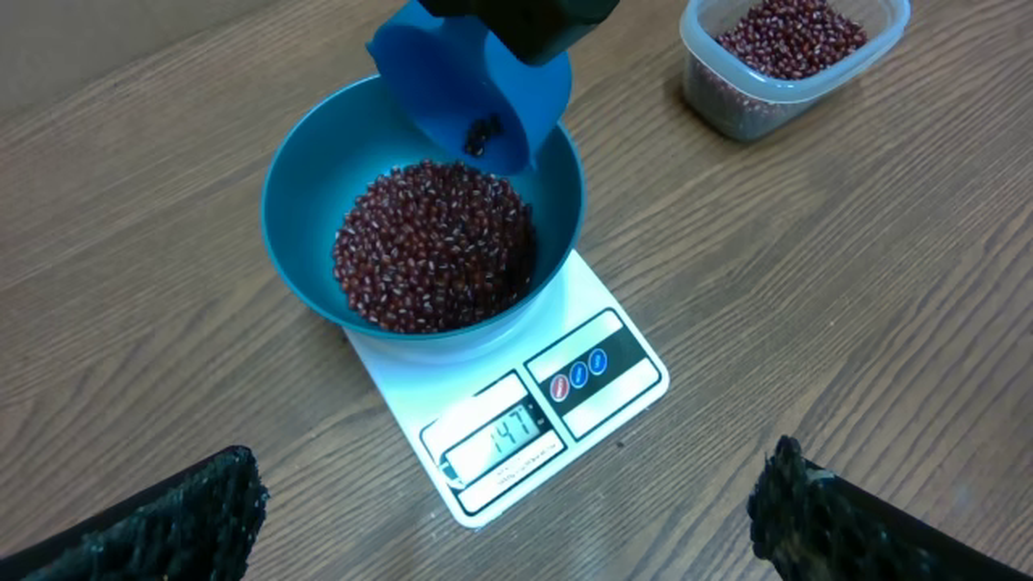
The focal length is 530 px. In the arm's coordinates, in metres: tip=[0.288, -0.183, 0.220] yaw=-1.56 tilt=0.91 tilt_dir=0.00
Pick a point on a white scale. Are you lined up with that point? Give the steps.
White scale: at (510, 397)
Where the gripper would land if it went straight down: (511, 524)
Gap right in the picture ≈ -0.001 m
Gap up in the picture ≈ 0.068 m
Picture right, in the arm's axes = (cos(yaw), sin(yaw)) = (cos(-1.56), sin(-1.56)) = (0.011, -1.000)
Picture up, in the arm's axes = (-sin(yaw), cos(yaw)) = (1.000, 0.011)
Move = gap right · picture right + gap up · picture up = -0.001 · (0.011, -1.000) + 0.068 · (1.000, 0.011) = (0.068, 0.002) m
Target = tip + move = (0.288, -0.183) + (0.068, 0.002) = (0.356, -0.181) m
Length of the move = √(0.068² + 0.002²) = 0.068 m
Lined up (within 0.02 m)? 0.068 ≥ 0.02, so no
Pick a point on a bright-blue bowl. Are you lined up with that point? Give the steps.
Bright-blue bowl: at (357, 137)
Where the gripper would land if it went straight down: (511, 524)
Gap right in the picture ≈ -0.097 m
Gap up in the picture ≈ 0.212 m
Picture right, in the arm's axes = (cos(yaw), sin(yaw)) = (cos(-1.56), sin(-1.56)) = (0.011, -1.000)
Picture up, in the arm's axes = (-sin(yaw), cos(yaw)) = (1.000, 0.011)
Move = gap right · picture right + gap up · picture up = -0.097 · (0.011, -1.000) + 0.212 · (1.000, 0.011) = (0.211, 0.099) m
Target = tip + move = (0.288, -0.183) + (0.211, 0.099) = (0.499, -0.084) m
Length of the move = √(0.211² + 0.099²) = 0.233 m
Lined up (within 0.02 m)? 0.233 ≥ 0.02, so no
